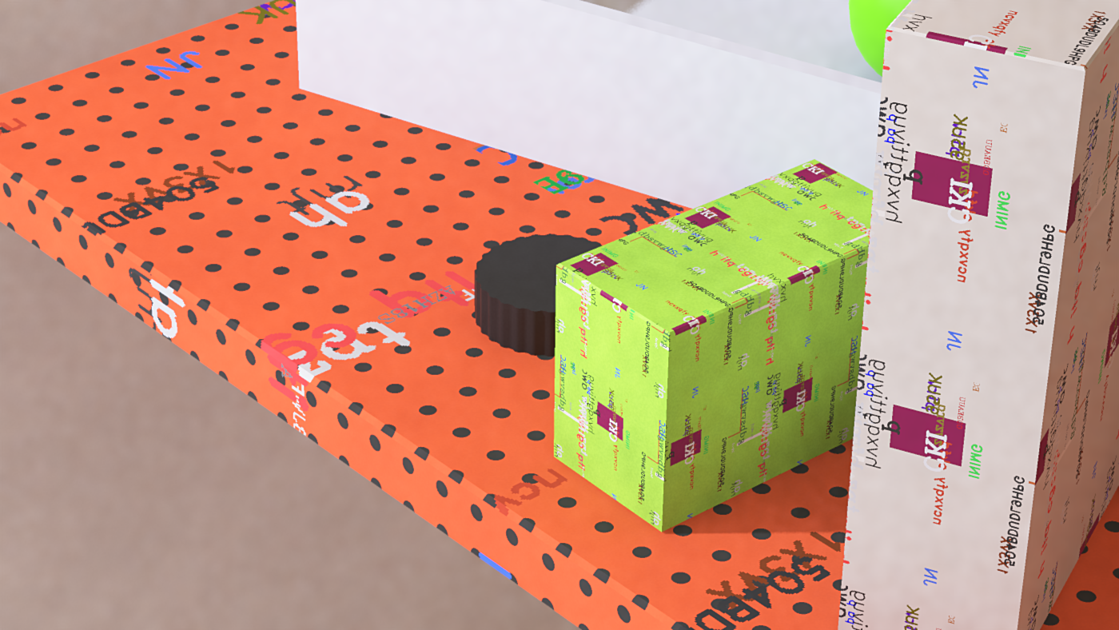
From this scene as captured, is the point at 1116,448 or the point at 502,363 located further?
the point at 502,363

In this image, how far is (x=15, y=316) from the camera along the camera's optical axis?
1440 millimetres

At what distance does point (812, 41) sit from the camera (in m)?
1.287

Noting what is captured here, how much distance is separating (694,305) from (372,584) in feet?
2.654

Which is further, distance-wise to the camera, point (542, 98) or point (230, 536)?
point (230, 536)

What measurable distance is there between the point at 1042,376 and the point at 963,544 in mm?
70

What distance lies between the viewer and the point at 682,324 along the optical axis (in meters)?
0.929

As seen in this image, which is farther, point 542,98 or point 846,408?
point 542,98

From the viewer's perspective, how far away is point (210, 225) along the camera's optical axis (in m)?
1.143

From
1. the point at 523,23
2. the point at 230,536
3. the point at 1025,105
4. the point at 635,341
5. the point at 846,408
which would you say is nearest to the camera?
the point at 1025,105

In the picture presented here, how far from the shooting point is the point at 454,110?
47.42 inches

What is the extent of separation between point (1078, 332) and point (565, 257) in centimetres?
27.4

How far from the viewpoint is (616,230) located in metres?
1.143

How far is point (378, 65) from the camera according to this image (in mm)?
1216

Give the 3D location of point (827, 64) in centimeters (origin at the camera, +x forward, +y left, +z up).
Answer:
(126.7, -12.0, 11.2)

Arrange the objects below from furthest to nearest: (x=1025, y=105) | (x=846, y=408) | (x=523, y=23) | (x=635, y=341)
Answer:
1. (x=523, y=23)
2. (x=846, y=408)
3. (x=635, y=341)
4. (x=1025, y=105)

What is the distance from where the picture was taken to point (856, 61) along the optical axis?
1270mm

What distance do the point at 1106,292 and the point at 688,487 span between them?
16.3 cm

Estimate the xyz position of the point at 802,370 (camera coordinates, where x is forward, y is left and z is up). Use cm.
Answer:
(97.9, -8.4, -1.9)

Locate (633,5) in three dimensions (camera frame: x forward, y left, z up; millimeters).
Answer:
(1317, -35, 145)

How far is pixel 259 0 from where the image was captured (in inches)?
57.65

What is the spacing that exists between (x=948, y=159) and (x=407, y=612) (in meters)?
0.981

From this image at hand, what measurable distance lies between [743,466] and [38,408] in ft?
1.964
